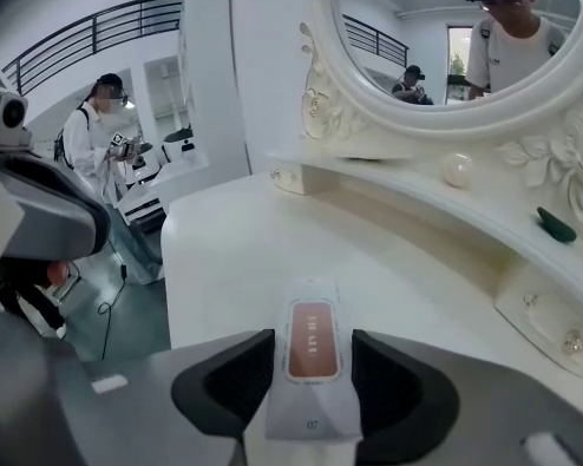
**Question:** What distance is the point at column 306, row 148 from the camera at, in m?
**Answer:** 0.462 m

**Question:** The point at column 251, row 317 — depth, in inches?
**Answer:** 6.5 in

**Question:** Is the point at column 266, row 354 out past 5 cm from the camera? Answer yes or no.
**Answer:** yes

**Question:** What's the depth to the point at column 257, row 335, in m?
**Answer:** 0.090 m

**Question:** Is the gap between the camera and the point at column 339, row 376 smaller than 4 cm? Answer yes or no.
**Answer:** no

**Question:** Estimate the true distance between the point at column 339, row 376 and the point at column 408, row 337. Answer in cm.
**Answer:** 8.6 cm

